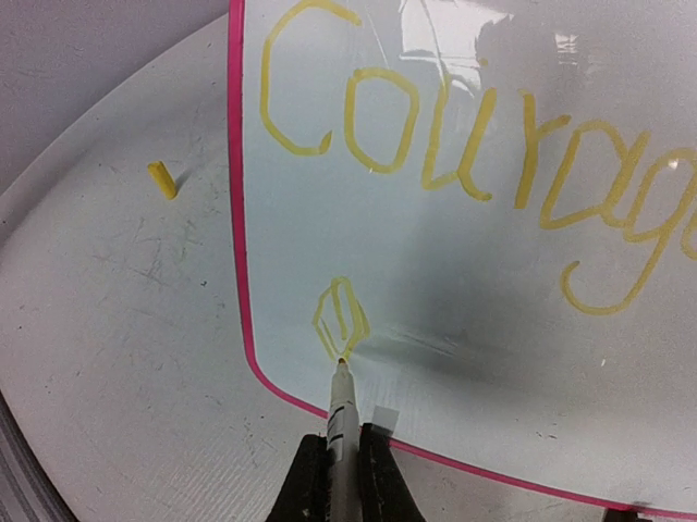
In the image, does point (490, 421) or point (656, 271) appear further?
point (490, 421)

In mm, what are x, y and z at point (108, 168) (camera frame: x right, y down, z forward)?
(-268, -110, 369)

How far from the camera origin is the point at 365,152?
106 mm

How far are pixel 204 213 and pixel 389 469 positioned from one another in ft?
0.92

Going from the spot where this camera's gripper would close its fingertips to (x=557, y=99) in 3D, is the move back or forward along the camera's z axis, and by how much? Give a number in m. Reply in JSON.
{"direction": "back", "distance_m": 0.017}

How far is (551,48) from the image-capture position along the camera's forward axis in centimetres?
7.1

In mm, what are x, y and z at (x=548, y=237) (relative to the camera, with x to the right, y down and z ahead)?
(59, -7, 95)

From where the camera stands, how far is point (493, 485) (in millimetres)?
175

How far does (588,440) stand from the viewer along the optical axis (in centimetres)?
12.7

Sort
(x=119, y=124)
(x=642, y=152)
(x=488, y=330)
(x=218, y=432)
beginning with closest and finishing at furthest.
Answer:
1. (x=642, y=152)
2. (x=488, y=330)
3. (x=218, y=432)
4. (x=119, y=124)

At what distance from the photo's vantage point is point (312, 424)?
208 mm

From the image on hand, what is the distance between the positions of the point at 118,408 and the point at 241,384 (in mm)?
98

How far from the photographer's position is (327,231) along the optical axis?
0.417ft

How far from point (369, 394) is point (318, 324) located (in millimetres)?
41

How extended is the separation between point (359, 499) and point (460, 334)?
0.247 feet

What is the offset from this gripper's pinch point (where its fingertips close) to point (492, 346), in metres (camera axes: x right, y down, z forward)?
(0.051, -0.022, 0.028)

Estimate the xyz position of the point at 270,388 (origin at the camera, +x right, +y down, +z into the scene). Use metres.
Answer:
(-0.037, 0.068, 0.193)

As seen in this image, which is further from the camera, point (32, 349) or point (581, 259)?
point (32, 349)

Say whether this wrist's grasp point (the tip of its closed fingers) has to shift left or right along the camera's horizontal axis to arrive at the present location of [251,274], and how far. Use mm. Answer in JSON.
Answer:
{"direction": "left", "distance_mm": 39}

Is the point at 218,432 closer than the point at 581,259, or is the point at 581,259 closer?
the point at 581,259

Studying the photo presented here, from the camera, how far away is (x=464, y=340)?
4.96 inches

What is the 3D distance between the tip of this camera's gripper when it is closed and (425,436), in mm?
83

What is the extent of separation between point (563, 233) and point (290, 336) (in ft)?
0.39

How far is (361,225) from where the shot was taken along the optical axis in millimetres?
120

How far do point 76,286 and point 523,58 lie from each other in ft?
1.18

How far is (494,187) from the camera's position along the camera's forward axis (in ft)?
0.31

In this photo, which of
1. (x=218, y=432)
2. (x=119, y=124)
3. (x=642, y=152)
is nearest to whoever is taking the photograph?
(x=642, y=152)
